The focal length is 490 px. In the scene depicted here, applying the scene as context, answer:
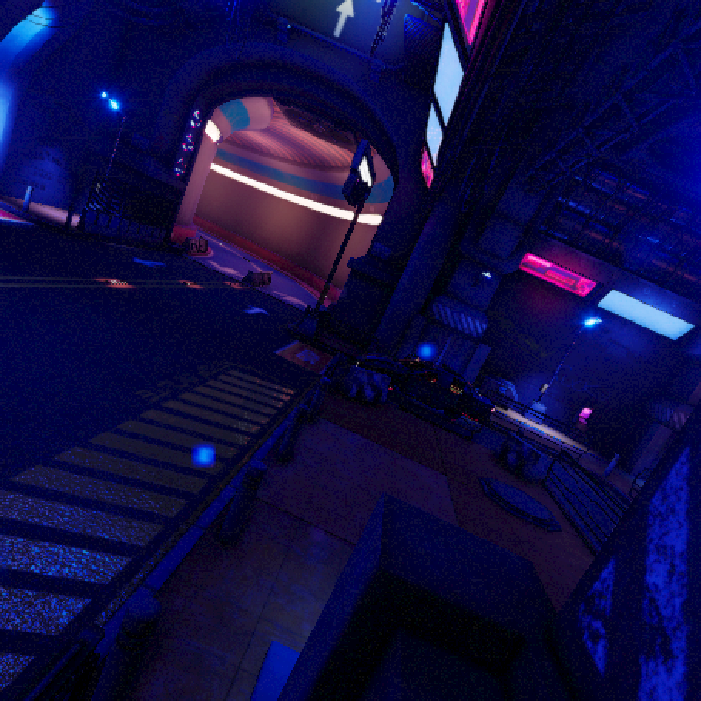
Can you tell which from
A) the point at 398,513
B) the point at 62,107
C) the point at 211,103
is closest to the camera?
the point at 398,513

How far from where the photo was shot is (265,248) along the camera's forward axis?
62.1 m

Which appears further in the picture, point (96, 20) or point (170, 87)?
point (170, 87)

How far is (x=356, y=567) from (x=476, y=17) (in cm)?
1097

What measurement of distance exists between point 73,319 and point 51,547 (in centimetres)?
810

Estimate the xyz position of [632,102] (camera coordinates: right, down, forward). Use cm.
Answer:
(671, -585, 1271)

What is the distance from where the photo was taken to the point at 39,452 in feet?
20.1

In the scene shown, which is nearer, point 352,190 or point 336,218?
point 352,190

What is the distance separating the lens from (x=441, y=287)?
26.9 meters

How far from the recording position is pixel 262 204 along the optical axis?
211 ft

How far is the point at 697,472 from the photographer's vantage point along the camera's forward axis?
54.2 inches

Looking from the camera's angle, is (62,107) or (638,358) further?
(638,358)

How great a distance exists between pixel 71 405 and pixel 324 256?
47035 millimetres

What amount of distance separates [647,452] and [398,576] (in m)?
26.9

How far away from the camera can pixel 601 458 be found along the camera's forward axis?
82.8 ft

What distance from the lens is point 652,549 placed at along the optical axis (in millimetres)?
1383

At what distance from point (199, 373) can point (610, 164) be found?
20.9 m

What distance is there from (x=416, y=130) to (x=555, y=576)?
2292cm

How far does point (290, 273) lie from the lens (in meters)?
57.4

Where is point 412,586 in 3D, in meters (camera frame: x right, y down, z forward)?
(0.20, 0.79, 1.58)

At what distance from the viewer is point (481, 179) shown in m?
26.1

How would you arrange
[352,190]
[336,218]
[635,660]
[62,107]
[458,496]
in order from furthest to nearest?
1. [336,218]
2. [62,107]
3. [352,190]
4. [458,496]
5. [635,660]

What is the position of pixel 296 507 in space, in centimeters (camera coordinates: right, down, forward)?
(-82, 239, 722)
